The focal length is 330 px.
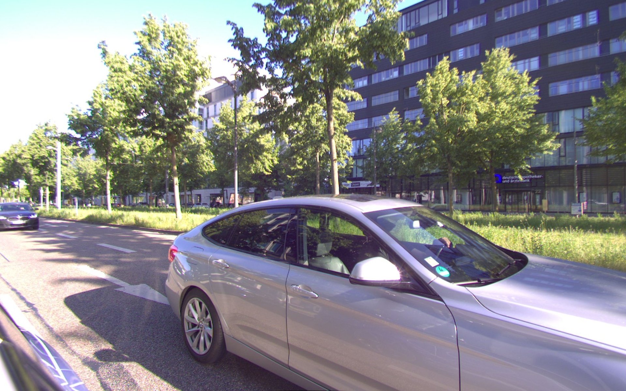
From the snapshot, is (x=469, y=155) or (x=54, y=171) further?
(x=54, y=171)

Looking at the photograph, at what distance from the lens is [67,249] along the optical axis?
10.3 metres

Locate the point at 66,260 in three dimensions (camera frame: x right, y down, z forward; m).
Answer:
(-6.29, 1.68, 8.45)

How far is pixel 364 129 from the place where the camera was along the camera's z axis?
51.4 meters

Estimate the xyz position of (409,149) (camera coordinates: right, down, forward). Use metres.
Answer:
(10.68, -4.63, 34.51)

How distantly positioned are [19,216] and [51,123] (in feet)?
82.1

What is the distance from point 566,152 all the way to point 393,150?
19.2m

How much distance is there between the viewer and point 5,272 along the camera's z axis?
277 inches

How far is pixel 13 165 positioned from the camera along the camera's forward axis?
4173cm

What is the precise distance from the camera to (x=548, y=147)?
90.2ft

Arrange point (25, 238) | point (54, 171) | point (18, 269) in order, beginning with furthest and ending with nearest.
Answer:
point (54, 171) > point (25, 238) > point (18, 269)

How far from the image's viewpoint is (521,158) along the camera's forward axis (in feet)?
90.3

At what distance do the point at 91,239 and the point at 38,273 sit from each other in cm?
699

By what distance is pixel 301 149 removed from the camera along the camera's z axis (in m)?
25.4

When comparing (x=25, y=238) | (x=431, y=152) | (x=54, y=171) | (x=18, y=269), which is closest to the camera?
(x=18, y=269)

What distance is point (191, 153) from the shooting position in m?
36.9

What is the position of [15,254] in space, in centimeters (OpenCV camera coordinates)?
(-848, 171, 944)

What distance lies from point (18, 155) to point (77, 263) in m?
45.8

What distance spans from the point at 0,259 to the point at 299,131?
59.8 feet

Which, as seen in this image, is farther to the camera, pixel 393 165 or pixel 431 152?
pixel 393 165

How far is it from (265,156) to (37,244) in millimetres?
21729

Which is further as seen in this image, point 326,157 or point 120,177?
point 120,177

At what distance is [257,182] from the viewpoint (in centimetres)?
4412
